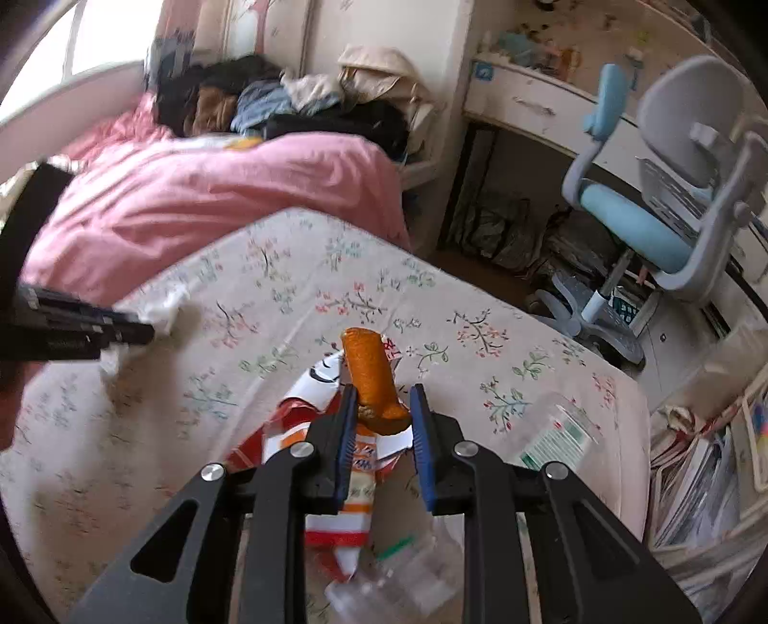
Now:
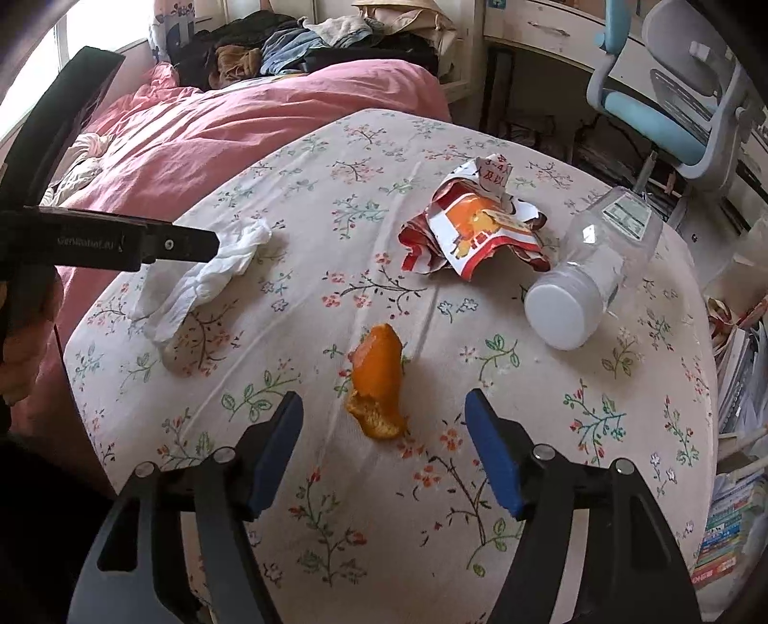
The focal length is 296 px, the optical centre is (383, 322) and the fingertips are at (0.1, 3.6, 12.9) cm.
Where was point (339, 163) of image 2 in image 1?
[217, 308]
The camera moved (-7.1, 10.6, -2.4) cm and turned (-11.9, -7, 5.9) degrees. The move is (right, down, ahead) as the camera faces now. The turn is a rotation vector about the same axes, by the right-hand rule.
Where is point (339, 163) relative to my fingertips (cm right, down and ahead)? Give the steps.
Same point in image 1: (217, 308)
Lens distortion: too large to triangulate
Depth ~ 25.2 cm
Right of the camera ~ -4.3 cm
Down from the camera ~ -15.2 cm
Offset = (right, down, depth) - fingertips = (-4.3, -15.2, 25.2) - (0.1, 3.6, 12.9) = (-4.4, -18.8, 12.3) cm
Is that point where the fingertips would close? no
